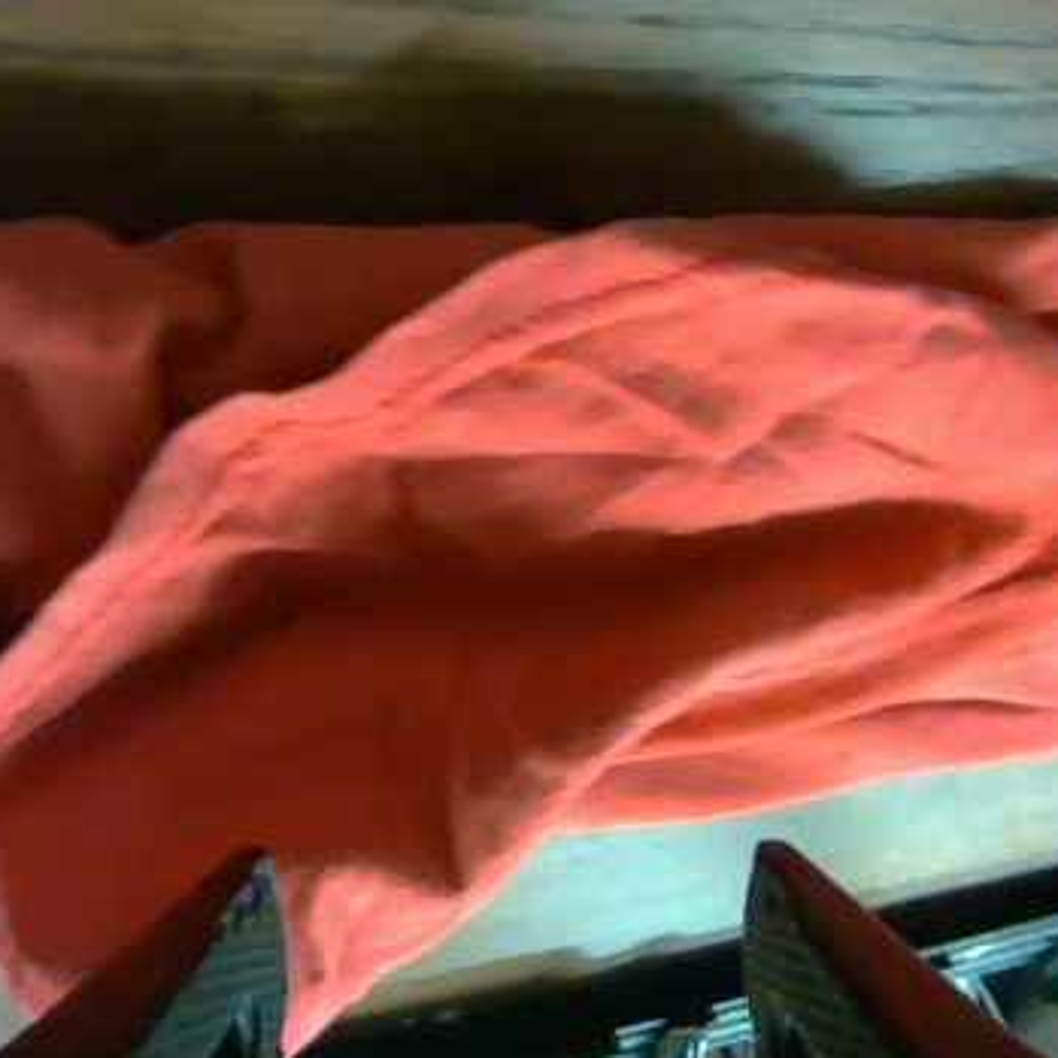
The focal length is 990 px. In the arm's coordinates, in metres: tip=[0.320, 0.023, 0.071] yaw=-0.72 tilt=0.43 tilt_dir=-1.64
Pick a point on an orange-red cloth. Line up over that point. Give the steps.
Orange-red cloth: at (392, 547)
Going straight down, the gripper lands at: (387, 452)
Error right in the image: about -0.001 m
Error up in the image: about -0.021 m
Image right, in the arm's axes = (cos(yaw), sin(yaw)) = (cos(-0.72), sin(-0.72)) = (0.752, -0.659)
Image up, in the arm's axes = (-sin(yaw), cos(yaw)) = (0.659, 0.752)
Move = error right * image right + error up * image up = -0.001 * (0.752, -0.659) + (-0.021) * (0.659, 0.752) = (-0.015, -0.015) m
Target = tip + move = (0.320, 0.023) + (-0.015, -0.015) = (0.305, 0.008) m
Distance to move = sqrt((-0.015)^2 + (-0.015)^2) = 0.021 m
Already lined up (within 0.02 m)? 0.021 >= 0.02, so no
